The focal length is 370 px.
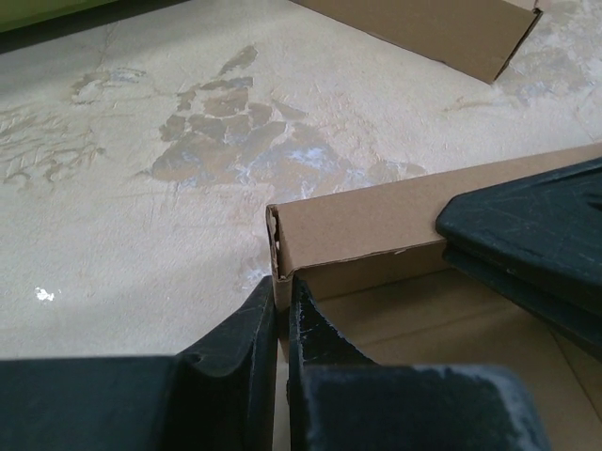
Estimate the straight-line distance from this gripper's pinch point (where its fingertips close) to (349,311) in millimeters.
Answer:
40

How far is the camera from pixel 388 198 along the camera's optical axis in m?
0.11

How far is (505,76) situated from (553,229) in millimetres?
205

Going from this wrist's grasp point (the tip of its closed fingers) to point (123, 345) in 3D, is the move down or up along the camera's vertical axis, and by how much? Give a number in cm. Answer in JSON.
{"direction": "down", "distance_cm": 2.9}

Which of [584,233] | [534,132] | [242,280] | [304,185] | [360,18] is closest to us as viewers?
[584,233]

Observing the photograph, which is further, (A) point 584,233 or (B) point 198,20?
(B) point 198,20

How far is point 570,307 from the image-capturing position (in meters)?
0.10

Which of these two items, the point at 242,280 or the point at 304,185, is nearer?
the point at 242,280

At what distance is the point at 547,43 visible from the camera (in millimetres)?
266

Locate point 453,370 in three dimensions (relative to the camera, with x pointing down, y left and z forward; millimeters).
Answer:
(13, -13, 33)

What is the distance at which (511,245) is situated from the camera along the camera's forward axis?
0.09m

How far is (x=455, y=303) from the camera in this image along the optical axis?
0.588 feet

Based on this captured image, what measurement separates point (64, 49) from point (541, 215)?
0.942 ft

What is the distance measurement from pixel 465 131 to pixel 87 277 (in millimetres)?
228

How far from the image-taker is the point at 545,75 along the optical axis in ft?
0.83

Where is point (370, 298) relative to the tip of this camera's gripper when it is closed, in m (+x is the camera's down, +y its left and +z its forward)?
(0.009, -0.038, 0.027)

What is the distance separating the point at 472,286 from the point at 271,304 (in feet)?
0.38

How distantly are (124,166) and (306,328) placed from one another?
0.16 m

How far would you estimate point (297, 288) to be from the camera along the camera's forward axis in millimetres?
130

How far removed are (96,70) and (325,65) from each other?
0.15 metres

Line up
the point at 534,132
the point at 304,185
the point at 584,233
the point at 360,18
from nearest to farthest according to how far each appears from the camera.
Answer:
the point at 584,233, the point at 304,185, the point at 534,132, the point at 360,18

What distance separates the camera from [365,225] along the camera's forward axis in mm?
105

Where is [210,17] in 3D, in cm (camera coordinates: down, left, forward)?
(-15.0, 6.9, 25.8)

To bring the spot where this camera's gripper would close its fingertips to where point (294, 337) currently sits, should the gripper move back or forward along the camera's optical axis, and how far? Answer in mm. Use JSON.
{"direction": "back", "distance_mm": 59}

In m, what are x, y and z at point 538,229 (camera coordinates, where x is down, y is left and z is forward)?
(0.000, -0.059, 0.092)

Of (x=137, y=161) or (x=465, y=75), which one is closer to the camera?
(x=137, y=161)

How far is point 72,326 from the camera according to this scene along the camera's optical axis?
0.551ft
